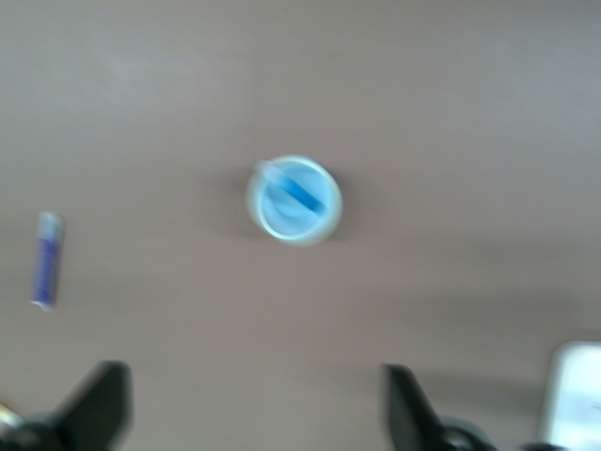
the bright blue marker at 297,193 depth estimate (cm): 50.0
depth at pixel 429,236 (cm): 56.5
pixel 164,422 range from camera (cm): 63.2
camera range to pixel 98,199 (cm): 56.9
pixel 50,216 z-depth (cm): 57.1
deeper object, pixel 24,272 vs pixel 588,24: pixel 24,272
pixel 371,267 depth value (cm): 57.6
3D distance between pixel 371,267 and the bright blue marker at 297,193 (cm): 15.2
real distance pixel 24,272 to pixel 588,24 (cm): 78.3
